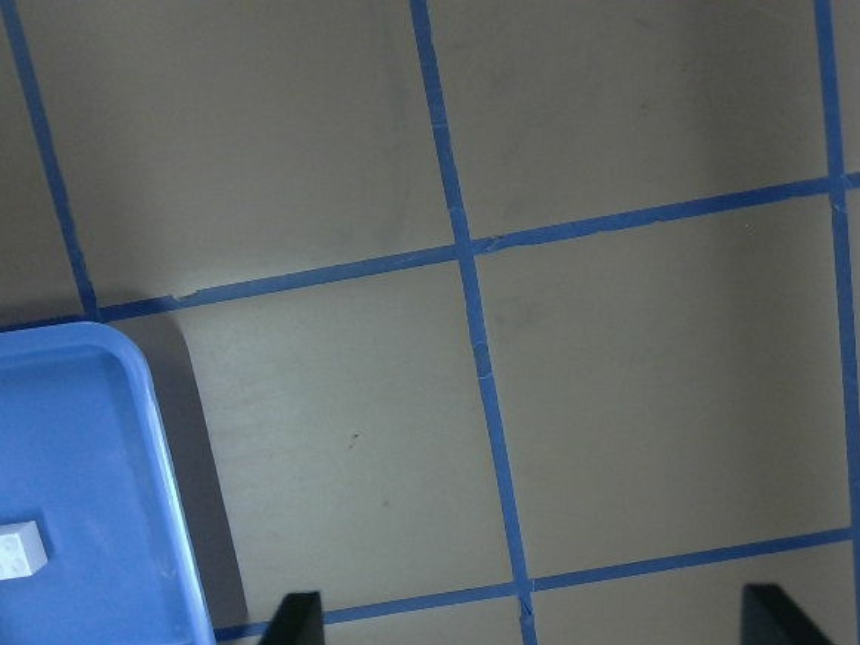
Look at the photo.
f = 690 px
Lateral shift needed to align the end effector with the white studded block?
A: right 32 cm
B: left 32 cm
B
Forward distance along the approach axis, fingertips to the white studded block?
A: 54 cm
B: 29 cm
B
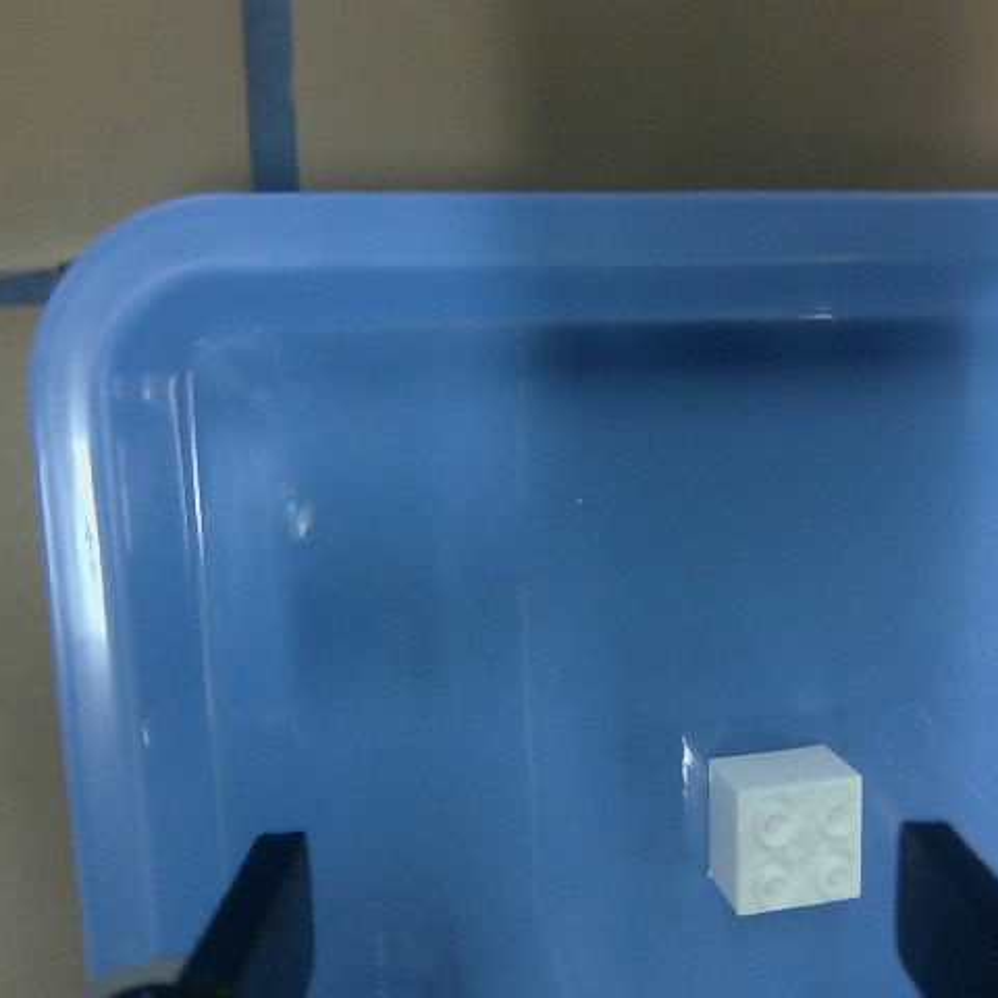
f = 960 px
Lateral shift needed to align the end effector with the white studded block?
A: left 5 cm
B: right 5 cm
B
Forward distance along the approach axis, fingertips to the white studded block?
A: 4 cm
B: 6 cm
B
